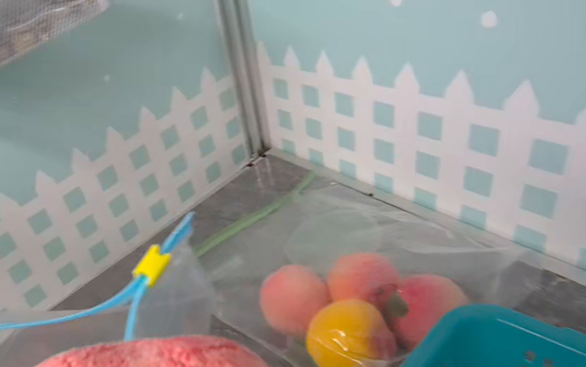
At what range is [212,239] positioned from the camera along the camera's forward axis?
653 millimetres

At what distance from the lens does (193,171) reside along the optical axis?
2.618 ft

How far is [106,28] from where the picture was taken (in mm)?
615

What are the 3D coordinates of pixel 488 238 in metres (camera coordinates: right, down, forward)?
(0.211, 0.064, 0.635)

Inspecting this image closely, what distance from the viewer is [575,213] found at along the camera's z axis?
22.64 inches

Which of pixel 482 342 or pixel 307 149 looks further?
pixel 307 149

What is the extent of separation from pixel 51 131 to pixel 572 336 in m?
0.57

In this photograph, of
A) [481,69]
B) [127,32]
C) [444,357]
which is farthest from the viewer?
[127,32]

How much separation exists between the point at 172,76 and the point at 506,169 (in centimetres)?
43.6

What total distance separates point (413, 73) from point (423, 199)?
15.9 centimetres

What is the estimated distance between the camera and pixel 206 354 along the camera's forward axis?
0.08 m

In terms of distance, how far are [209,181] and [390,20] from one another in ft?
1.21

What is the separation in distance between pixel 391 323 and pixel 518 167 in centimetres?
23.0

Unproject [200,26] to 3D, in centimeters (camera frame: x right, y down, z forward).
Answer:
(-14.3, -21.7, 72.5)

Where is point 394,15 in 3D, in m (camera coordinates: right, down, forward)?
(0.098, -0.167, 0.600)

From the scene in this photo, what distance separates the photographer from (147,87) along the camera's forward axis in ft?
2.26

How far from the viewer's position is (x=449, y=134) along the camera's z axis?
62.6 centimetres

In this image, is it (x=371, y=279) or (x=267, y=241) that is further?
(x=267, y=241)

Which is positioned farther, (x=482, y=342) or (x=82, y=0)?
(x=82, y=0)

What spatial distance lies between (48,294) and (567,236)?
65.2 cm

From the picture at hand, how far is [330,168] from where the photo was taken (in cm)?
78.5

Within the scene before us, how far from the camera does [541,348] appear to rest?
38.1 centimetres

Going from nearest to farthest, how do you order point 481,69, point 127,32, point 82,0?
point 82,0 < point 481,69 < point 127,32
